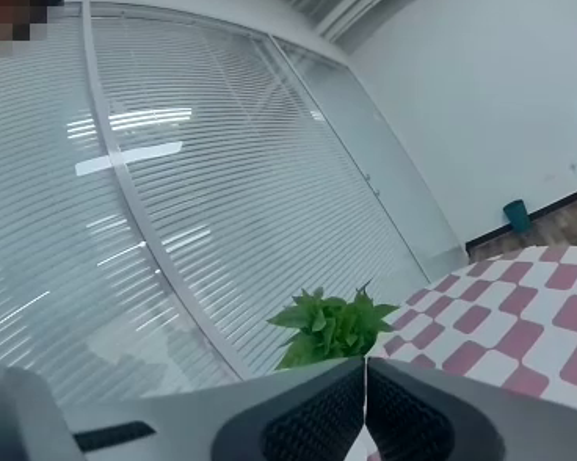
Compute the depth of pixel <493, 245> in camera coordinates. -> I'd estimate 1.68 metres.
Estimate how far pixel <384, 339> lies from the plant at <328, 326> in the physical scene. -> About 0.32 metres.
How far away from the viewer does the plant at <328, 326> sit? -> Its depth is about 0.36 metres.
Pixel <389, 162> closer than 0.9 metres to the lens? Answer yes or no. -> No.
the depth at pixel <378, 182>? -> Around 1.39 metres.
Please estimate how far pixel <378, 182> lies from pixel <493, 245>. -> That's roughly 1.46 metres.
